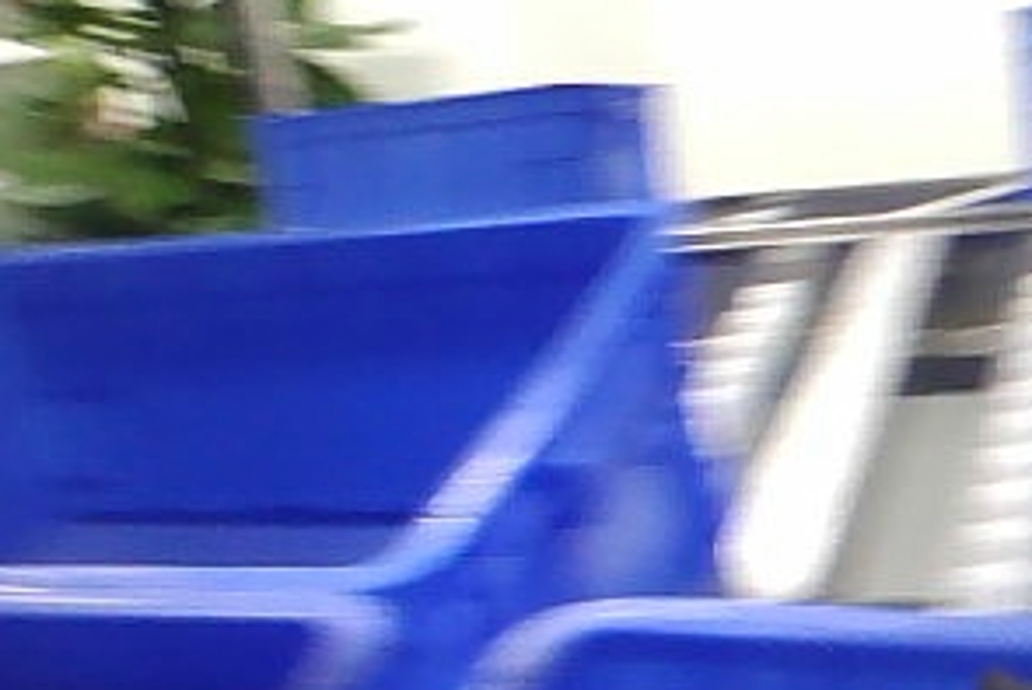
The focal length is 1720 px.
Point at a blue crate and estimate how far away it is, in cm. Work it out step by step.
Location: (533, 148)
Edge pixels: (263, 177), (646, 139)
Apparent span = √((646 − 263)² + (177 − 139)²) = 385 px
Actual span ≈ 47.0 cm
Depth = focal length × actual span ÷ apparent span = 1720 × 47.0 ÷ 385 = 210.0 cm
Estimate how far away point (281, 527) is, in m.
0.920
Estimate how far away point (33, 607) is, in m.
0.547
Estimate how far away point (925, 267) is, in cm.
104.9
